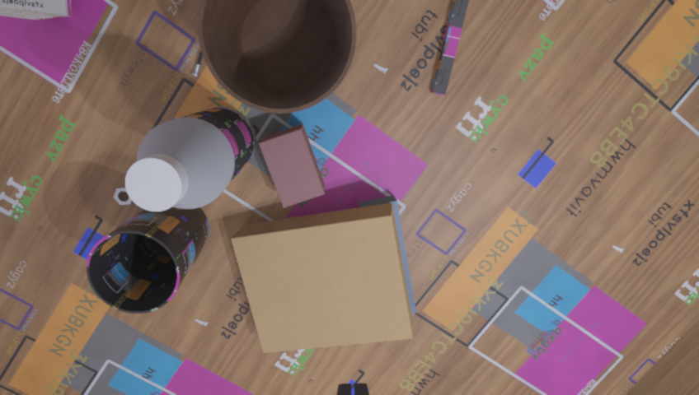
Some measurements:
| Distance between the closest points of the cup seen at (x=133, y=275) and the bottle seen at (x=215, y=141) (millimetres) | 36 |
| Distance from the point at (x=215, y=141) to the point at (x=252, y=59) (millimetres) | 133 |
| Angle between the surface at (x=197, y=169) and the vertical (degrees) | 25 |
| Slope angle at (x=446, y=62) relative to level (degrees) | 1 |
